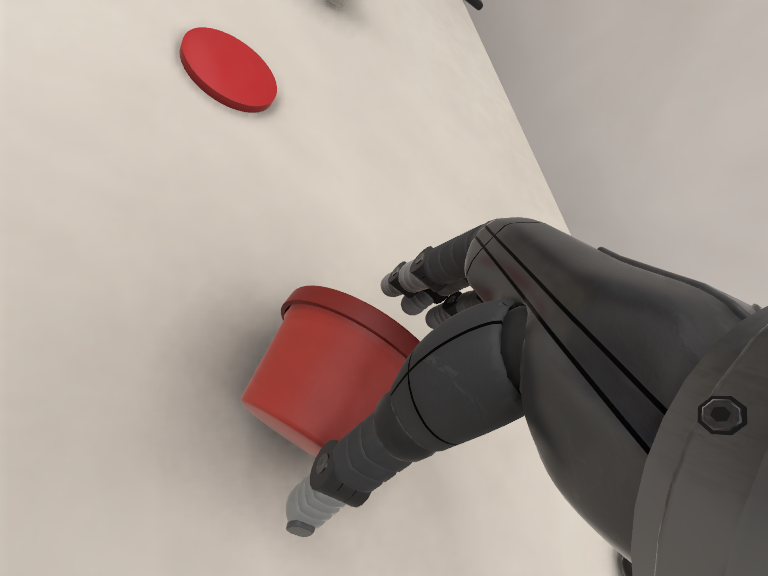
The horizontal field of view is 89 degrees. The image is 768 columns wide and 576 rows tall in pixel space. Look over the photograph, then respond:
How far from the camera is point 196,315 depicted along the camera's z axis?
0.180 meters

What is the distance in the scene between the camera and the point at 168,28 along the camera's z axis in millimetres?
237

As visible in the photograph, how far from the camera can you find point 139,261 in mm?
173

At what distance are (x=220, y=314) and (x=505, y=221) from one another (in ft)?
0.463

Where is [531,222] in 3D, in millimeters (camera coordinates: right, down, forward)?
(40, -18, 105)

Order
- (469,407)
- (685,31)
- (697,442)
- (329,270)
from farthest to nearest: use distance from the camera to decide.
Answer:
(685,31) → (329,270) → (469,407) → (697,442)

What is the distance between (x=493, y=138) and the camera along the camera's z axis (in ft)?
1.646

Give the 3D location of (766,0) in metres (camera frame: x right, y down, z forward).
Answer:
(0.494, -0.371, 0.501)

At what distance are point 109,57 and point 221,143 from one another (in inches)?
2.58

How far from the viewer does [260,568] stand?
0.156 m

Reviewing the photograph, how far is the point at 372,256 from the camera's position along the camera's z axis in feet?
0.885

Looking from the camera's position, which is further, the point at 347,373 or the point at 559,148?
the point at 559,148

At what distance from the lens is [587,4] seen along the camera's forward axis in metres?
0.661

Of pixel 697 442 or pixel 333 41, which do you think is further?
pixel 333 41

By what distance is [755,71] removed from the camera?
0.510m

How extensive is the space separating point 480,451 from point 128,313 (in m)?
0.221

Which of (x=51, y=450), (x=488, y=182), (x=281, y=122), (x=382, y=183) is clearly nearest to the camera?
(x=51, y=450)

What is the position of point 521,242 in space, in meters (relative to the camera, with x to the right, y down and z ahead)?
(0.033, -0.011, 0.092)

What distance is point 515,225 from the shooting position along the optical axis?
0.102 m

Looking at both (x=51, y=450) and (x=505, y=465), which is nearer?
(x=51, y=450)

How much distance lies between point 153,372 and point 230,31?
0.791 feet

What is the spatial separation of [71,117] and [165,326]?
108 mm

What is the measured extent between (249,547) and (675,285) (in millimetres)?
174
